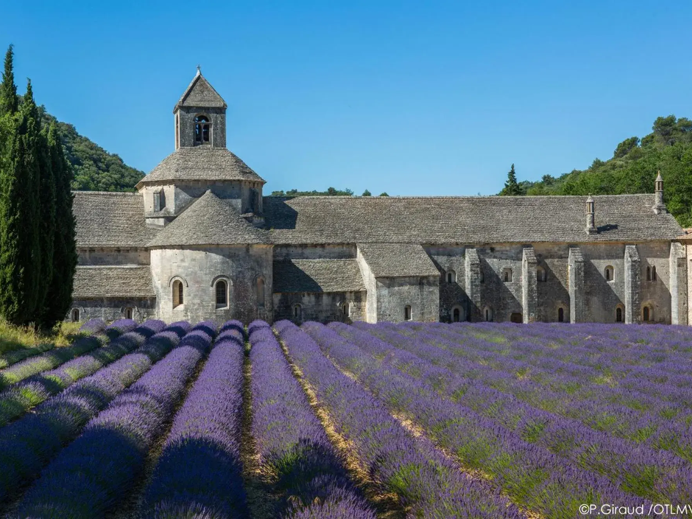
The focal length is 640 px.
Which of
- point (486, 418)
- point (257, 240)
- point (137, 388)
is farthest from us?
point (257, 240)

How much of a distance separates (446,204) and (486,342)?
1928 cm

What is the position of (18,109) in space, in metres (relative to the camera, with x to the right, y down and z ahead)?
(-12.80, -5.85, 24.58)

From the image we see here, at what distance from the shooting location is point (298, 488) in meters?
6.97

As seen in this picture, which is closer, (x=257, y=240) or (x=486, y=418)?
(x=486, y=418)

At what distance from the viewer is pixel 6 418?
34.8ft

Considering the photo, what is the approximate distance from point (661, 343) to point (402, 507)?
55.4ft

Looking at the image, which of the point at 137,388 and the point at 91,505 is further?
the point at 137,388

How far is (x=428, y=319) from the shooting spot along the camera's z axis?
3371 cm

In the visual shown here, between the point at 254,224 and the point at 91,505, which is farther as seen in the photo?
the point at 254,224

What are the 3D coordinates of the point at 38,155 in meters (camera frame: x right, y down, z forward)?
(-11.21, -3.79, 22.91)

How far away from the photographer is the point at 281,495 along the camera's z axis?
7457mm

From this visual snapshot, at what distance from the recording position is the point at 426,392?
40.6 ft

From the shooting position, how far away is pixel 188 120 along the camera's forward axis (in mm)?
36638

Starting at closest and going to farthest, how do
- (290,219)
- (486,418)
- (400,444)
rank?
(400,444) < (486,418) < (290,219)

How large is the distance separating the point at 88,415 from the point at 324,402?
4444mm

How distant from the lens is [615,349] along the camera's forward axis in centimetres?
1995

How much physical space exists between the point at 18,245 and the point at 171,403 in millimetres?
12526

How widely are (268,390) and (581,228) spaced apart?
3106cm

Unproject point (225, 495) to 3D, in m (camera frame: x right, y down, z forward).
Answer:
(-1.25, 2.45, 6.57)

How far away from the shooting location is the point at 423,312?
3364 centimetres

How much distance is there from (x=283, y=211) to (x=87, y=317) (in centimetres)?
1245

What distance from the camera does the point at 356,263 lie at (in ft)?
118
